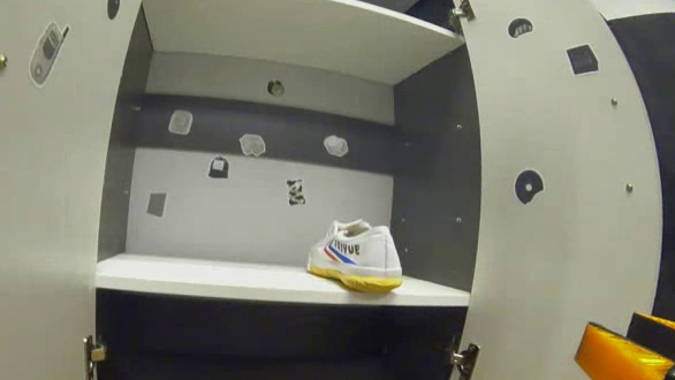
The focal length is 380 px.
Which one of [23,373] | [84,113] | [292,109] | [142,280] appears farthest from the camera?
[292,109]

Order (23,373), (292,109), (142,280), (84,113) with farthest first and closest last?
(292,109), (142,280), (84,113), (23,373)

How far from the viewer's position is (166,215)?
0.60 m

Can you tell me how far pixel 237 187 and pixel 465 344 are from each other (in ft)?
1.57

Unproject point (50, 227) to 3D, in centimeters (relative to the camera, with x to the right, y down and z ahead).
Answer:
(-19.2, 2.1, 19.3)

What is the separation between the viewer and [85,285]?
10.63 inches

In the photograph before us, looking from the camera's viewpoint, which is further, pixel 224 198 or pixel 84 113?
pixel 224 198

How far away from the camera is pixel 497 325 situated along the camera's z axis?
0.41m

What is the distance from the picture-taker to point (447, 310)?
0.51 meters

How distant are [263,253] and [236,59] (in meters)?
0.43

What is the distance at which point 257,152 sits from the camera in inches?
26.08

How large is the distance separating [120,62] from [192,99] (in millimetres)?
291

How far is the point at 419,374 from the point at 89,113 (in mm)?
599

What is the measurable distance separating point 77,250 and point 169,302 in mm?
315

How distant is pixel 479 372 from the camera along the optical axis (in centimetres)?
39.9

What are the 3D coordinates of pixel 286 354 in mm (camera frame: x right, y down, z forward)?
(-80, 330, 593)

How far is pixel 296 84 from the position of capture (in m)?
0.70

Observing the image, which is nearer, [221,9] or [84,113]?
[84,113]

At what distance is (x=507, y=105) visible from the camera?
452mm

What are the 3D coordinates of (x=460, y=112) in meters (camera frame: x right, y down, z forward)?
(0.203, -0.146, 0.564)

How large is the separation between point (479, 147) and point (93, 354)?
0.57 metres

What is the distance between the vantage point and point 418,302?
42.5cm

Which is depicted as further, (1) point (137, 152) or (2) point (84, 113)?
(1) point (137, 152)
